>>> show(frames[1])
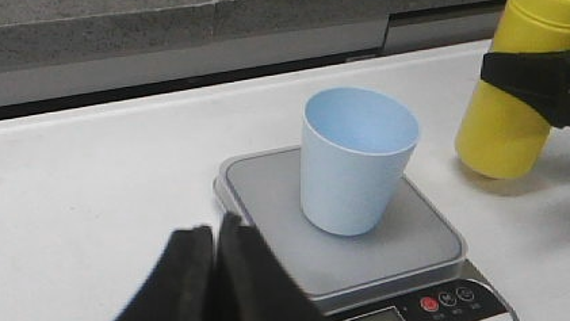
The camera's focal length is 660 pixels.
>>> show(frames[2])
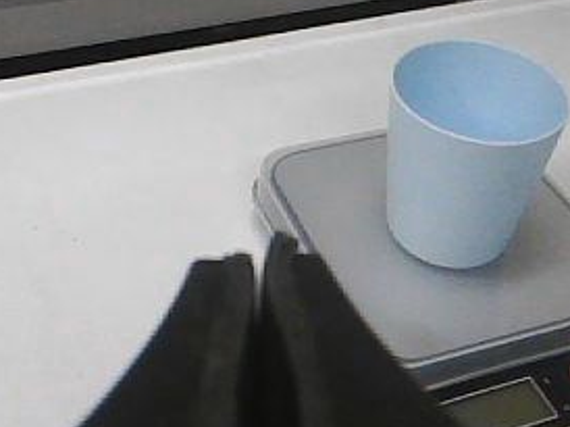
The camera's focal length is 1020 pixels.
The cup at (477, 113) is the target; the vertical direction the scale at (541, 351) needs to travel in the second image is up.
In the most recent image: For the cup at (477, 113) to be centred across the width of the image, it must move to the left.
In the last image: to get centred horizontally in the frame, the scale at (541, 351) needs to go left.
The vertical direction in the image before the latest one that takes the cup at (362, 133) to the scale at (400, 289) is down.
